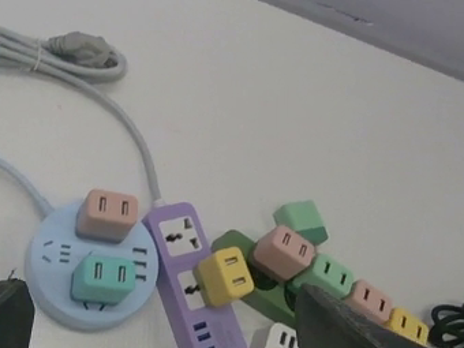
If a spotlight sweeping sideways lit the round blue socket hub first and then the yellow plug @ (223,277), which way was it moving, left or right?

Right.

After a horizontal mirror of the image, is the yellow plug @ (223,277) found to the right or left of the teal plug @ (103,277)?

Left.

